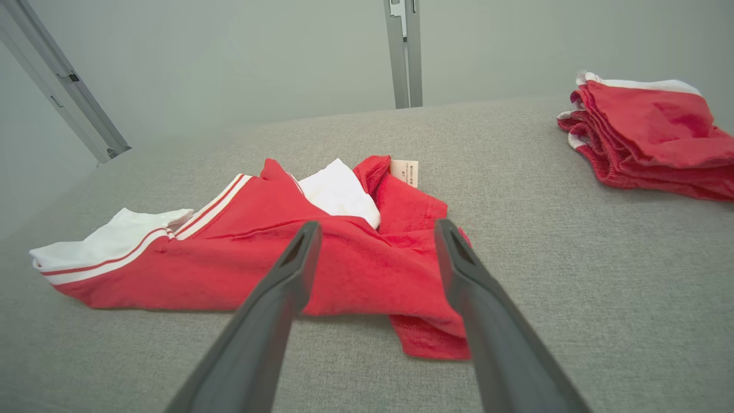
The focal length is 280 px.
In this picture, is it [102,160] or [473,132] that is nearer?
[473,132]

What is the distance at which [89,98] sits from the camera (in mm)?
857

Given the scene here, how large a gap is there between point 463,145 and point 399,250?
7.65 inches

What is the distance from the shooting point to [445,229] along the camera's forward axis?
10.0cm

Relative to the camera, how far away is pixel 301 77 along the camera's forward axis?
2.509ft

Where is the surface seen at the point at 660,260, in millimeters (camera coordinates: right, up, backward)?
(214, -40, -197)

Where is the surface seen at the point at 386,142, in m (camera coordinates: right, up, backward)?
(0.026, 0.084, -0.377)

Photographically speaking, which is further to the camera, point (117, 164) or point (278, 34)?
point (278, 34)

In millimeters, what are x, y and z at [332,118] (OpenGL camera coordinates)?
(-58, 151, -489)

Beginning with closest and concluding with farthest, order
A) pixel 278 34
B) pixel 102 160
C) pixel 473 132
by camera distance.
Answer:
pixel 473 132
pixel 278 34
pixel 102 160

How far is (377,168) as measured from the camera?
271mm

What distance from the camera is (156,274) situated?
241 millimetres

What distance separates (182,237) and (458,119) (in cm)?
37.4

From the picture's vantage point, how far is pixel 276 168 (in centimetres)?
29.6

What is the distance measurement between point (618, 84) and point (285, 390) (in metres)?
0.429

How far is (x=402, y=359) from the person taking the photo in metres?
0.187

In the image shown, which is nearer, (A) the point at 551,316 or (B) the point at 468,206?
(A) the point at 551,316

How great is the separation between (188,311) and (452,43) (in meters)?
0.736

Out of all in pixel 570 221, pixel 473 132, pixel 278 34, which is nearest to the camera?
pixel 570 221

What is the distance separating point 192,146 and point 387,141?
0.354 metres

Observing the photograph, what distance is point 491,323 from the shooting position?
0.069m

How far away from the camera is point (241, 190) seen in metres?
0.296

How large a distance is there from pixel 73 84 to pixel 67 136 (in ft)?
0.552
